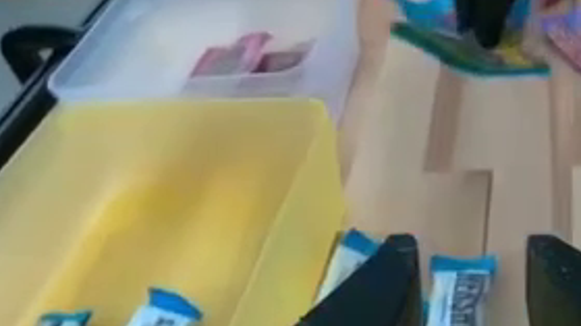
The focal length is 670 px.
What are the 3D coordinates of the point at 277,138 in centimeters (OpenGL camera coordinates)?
(-0.6, 1.4, -39.0)

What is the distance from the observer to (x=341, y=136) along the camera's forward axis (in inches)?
17.15

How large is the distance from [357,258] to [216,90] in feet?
0.447

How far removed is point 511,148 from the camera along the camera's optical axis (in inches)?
14.89

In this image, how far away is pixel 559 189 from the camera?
1.133ft

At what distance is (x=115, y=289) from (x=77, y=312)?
0.090ft

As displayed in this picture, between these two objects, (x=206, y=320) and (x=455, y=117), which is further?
(x=455, y=117)

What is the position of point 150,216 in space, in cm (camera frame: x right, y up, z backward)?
(-8.4, -3.3, -44.0)

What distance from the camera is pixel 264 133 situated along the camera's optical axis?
39.2cm

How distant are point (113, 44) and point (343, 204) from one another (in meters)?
0.233

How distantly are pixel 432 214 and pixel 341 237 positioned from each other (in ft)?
0.169

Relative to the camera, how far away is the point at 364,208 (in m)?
0.384

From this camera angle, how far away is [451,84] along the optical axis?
438 mm

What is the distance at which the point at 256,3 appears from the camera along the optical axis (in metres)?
0.529

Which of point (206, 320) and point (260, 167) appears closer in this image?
point (206, 320)

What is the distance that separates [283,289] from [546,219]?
140 mm

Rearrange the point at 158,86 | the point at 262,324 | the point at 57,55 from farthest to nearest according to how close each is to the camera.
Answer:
the point at 57,55
the point at 158,86
the point at 262,324

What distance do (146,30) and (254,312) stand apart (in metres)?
0.322

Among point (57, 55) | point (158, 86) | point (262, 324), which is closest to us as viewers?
point (262, 324)

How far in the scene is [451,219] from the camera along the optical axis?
35.7 centimetres

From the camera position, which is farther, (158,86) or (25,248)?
(158,86)

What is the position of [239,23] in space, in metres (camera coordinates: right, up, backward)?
(-0.038, 0.110, -0.543)

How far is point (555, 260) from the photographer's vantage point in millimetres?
90
